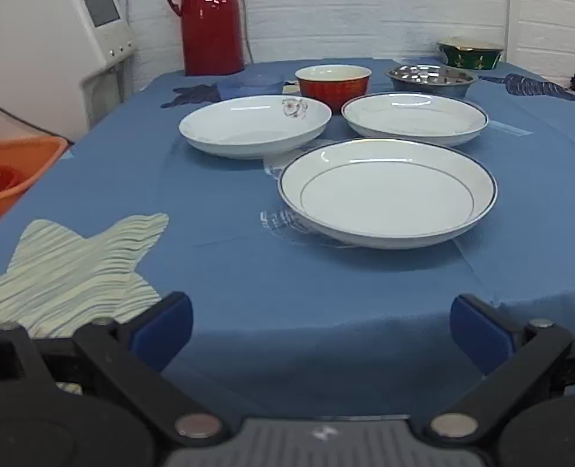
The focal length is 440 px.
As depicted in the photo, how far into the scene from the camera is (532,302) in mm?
250

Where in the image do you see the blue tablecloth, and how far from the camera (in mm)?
(256,271), 302 mm

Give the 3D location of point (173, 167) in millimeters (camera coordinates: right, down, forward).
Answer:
(-127, -71, 468)

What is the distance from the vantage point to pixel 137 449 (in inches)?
2.19

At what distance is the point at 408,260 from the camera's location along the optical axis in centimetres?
29.8

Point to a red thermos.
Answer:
(210, 11)

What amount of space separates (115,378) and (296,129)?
483 millimetres

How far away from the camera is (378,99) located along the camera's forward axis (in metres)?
0.56

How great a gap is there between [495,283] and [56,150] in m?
0.86

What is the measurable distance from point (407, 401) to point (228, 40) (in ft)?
2.74

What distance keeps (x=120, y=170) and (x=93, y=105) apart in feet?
1.62

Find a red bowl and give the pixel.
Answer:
(333, 85)

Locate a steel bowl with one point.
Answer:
[431, 79]

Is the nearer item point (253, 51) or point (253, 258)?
point (253, 258)

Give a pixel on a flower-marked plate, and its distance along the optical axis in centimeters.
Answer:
(255, 126), 54.7 centimeters

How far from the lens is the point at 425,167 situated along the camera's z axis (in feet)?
1.29

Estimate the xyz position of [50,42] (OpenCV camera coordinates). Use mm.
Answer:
(-490, -367, 723)

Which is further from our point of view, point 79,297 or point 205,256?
point 205,256

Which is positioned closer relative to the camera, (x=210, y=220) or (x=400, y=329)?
(x=400, y=329)

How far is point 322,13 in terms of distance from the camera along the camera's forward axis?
0.94 m

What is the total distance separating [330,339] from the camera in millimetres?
252

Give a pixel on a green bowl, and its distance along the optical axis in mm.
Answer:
(470, 51), 835 mm

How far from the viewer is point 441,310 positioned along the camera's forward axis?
253 millimetres
